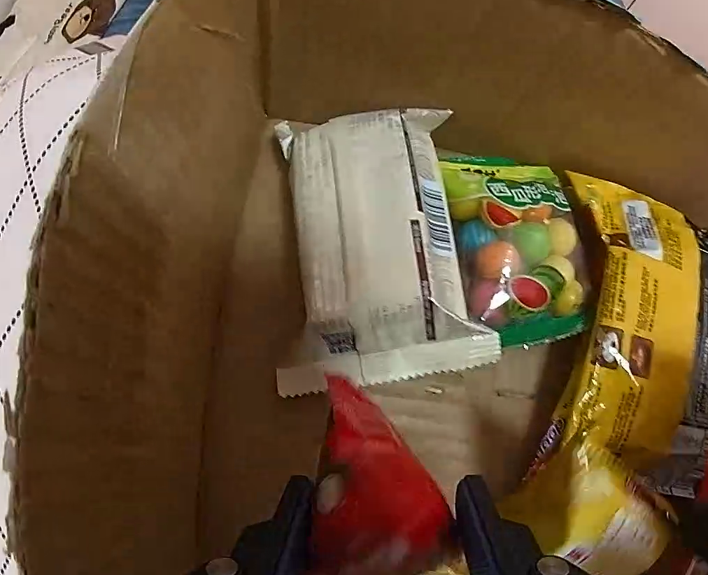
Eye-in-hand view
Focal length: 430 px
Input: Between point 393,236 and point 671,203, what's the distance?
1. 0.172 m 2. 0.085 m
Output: 1
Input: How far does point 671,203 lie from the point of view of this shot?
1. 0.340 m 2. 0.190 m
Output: 2
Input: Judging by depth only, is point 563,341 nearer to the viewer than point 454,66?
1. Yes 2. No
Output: 2
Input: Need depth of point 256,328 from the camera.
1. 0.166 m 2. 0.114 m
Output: 1
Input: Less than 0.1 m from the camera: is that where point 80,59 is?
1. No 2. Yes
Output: 1
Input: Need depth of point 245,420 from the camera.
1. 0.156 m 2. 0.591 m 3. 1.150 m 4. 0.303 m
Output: 1
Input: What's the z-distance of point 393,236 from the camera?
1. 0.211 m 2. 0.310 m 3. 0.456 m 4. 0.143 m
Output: 4
